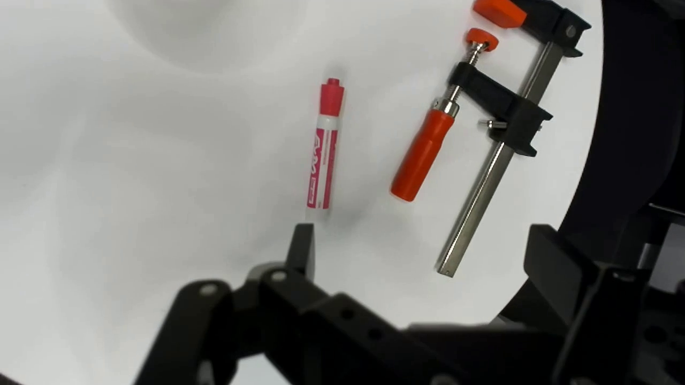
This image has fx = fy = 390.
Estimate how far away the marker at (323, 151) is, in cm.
31.4
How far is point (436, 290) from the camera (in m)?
0.392
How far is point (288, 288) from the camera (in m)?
0.110
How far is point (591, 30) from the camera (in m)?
0.368
